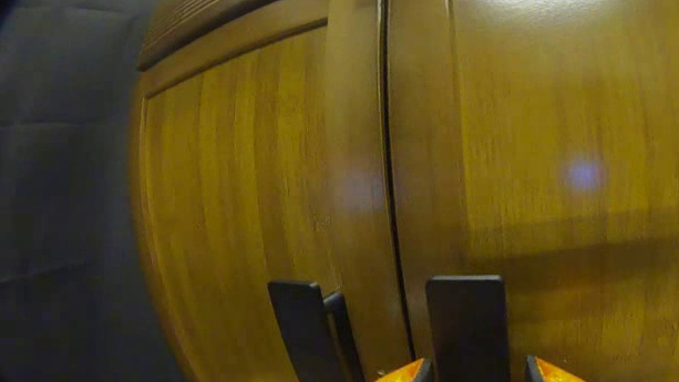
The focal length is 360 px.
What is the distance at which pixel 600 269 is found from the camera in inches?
4.45

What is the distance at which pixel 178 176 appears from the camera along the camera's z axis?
261 mm

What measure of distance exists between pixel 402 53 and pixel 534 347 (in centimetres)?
16.9

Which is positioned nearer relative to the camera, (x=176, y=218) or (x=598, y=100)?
(x=598, y=100)

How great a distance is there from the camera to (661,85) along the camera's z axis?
0.09 metres

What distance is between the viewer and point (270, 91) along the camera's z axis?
203 millimetres

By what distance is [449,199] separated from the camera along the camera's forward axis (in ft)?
0.48

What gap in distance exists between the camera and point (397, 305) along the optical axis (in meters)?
0.16

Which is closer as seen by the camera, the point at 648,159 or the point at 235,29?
the point at 648,159

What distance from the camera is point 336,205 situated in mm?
180

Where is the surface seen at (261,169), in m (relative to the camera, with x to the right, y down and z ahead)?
(-0.047, -0.014, 0.209)

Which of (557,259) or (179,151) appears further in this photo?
(179,151)

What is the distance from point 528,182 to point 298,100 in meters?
0.13

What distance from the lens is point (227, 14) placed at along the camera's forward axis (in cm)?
23.3

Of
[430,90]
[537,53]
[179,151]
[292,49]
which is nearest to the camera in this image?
[537,53]

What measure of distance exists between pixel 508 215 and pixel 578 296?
2.03 inches

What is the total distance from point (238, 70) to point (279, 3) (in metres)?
0.05

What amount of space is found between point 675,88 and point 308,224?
0.630 feet

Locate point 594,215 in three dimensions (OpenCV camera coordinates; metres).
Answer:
(0.100, 0.010, 0.114)

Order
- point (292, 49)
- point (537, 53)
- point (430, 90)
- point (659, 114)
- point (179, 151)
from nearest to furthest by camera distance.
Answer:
point (659, 114) < point (537, 53) < point (430, 90) < point (292, 49) < point (179, 151)

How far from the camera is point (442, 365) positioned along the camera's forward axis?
12.5cm

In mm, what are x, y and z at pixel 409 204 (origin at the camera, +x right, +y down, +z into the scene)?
(31, 7, 157)

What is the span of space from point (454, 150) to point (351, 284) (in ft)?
0.30
